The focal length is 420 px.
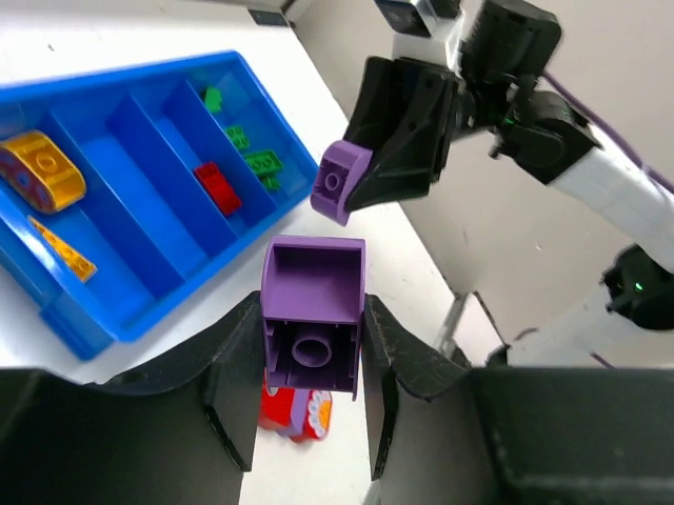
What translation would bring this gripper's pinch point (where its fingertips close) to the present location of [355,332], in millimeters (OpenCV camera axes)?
(14, 8, -15)

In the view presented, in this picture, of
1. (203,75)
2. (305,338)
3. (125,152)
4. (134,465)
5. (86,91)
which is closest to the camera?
(134,465)

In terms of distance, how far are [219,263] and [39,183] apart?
15.4 cm

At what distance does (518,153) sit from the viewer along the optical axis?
0.384m

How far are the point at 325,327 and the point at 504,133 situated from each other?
0.324 m

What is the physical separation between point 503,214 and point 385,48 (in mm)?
424

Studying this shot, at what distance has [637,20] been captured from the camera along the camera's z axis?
65.1 centimetres

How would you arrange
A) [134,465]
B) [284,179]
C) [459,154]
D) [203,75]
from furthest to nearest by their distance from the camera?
[459,154] > [284,179] > [203,75] > [134,465]

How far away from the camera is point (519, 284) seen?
92.5 cm

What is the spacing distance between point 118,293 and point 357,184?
23.9 centimetres

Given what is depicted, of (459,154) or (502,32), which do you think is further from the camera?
(459,154)

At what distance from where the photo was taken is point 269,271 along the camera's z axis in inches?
5.19

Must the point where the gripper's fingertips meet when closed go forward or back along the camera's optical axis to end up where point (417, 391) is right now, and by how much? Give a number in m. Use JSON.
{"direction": "back", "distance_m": 0.088}

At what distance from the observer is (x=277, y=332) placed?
142 mm

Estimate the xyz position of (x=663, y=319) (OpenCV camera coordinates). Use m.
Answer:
(0.385, 0.072, 0.470)

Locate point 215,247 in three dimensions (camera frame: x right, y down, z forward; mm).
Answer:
(-124, -9, 450)

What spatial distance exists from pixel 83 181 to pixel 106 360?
156 millimetres

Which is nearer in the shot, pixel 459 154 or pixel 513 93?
pixel 513 93

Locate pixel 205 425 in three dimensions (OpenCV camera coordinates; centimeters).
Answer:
(-2.3, 3.1, 7.5)

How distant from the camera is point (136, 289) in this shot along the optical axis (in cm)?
39.0

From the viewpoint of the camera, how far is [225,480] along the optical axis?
89 mm

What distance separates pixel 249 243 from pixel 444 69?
0.231m

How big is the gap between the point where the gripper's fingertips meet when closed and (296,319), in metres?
0.022

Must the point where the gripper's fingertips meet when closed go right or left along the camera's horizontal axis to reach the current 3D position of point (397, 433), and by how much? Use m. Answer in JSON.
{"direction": "right", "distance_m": 0.017}

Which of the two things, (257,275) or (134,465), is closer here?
(134,465)

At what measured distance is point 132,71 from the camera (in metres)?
0.383

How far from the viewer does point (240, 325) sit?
109 millimetres
